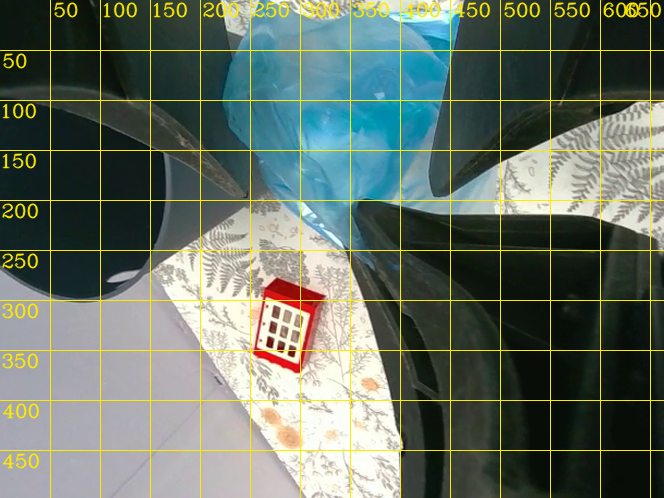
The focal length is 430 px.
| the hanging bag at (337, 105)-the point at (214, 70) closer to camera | point at (214, 70) |
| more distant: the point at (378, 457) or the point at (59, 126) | point at (378, 457) |
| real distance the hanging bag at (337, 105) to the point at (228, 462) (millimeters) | 553 |
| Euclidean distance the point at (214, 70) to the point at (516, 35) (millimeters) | 71 |
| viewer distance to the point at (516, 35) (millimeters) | 79 |
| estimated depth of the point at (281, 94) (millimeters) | 130 |
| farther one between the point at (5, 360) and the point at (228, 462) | point at (228, 462) |
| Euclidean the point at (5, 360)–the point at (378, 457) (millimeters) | 438 |
